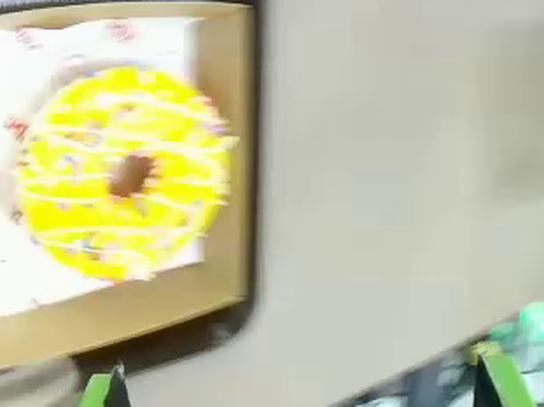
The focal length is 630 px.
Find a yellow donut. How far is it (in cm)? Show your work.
Position in the image: (126, 172)
Edges: (74, 268), (170, 75)
Apparent size = √((170 − 74)² + (268 − 75)²) = 216 px
True size ≈ 9.1 cm
Distance = focal length × true size / apparent size = 630 × 9.1 / 216 = 26.5 cm
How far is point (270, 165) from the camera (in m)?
0.344
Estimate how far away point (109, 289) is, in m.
0.296
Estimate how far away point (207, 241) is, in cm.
30.3
